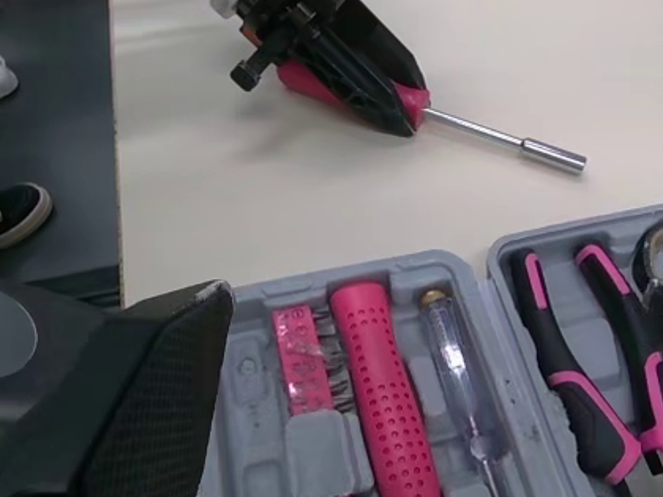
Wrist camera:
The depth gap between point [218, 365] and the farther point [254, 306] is one hundred sixty-four millimetres.
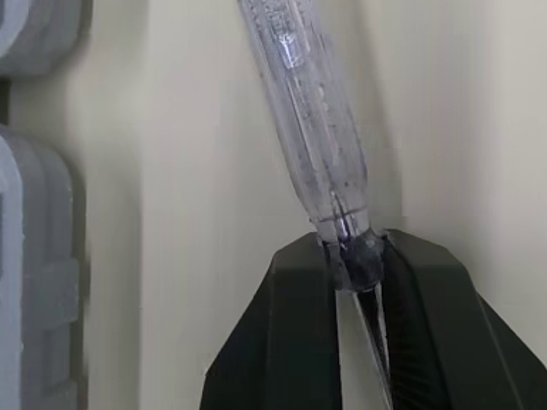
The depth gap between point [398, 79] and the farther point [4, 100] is twenty-four millimetres.
